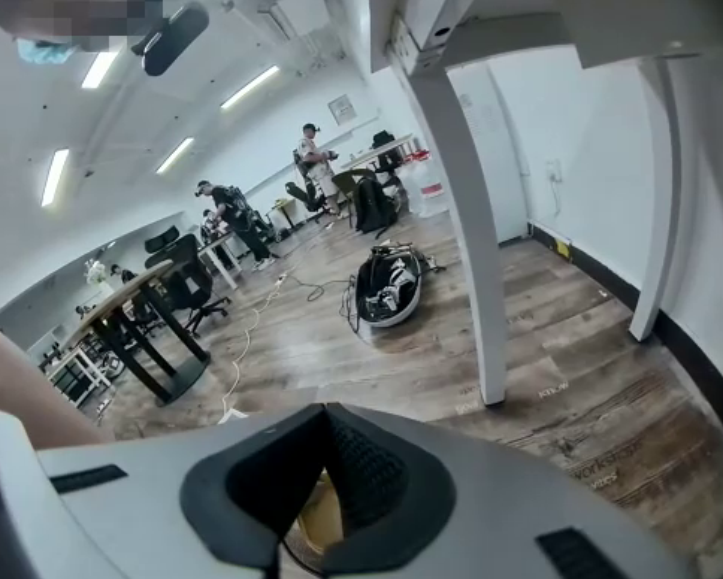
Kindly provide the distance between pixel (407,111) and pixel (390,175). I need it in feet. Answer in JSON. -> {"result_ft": 6.7}
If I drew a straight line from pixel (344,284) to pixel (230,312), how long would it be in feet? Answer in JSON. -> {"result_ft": 4.6}
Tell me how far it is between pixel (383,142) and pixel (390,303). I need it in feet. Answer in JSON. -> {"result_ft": 14.6}
